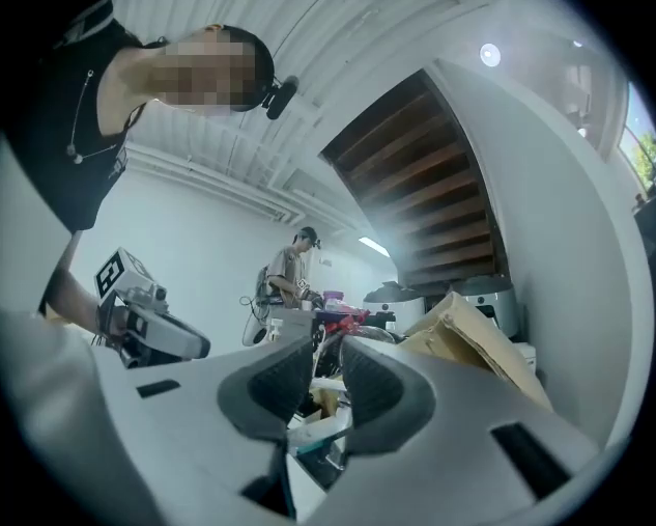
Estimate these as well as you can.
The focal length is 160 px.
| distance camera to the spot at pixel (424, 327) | 0.6 m |
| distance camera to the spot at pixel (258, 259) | 2.3 m |
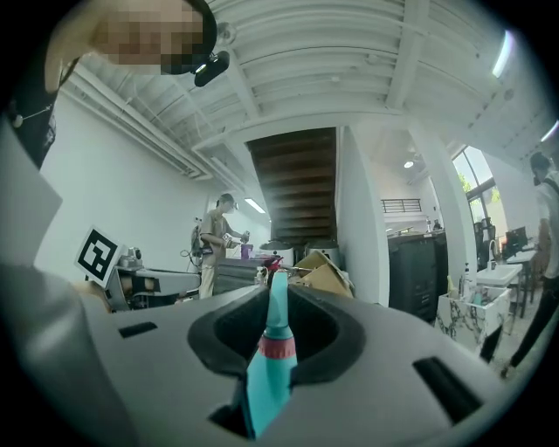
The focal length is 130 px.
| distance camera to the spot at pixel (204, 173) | 2.1 m |
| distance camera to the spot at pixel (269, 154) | 1.9 m |
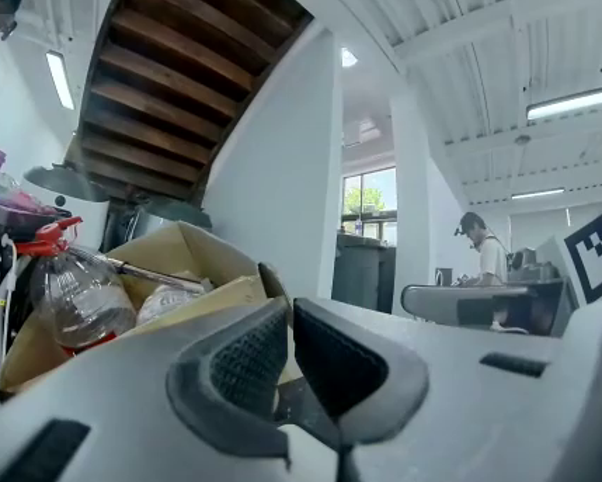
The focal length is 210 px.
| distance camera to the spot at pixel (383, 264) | 1.5 m |
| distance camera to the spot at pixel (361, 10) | 0.8 m |
